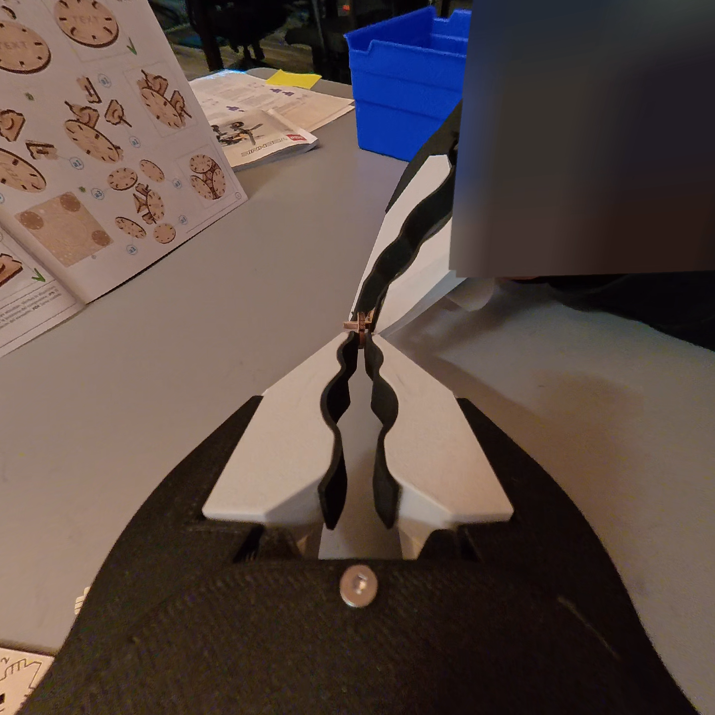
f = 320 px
Find the distance between the point at (571, 332) and the camera. (in cm) Roughly is fine.
about 23 cm
Tell me the distance from the camera to the point at (222, 74). (in cm) Roughly is fine.
about 59 cm
Which is closer to where the photo was taken from, the point at (515, 319) or the point at (257, 406)?
the point at (257, 406)
Tell me which of the point at (646, 377) and the point at (622, 622) is more distant from the lens.
the point at (646, 377)
What's the as-the-crow-flies distance from the point at (622, 622) to the point at (222, 74)? (in cm) Roughly is fine.
about 81 cm
Tell me how far into the scene the point at (10, 152) sits, measured from the camera. (in cm) Roughly is fine.
about 21 cm
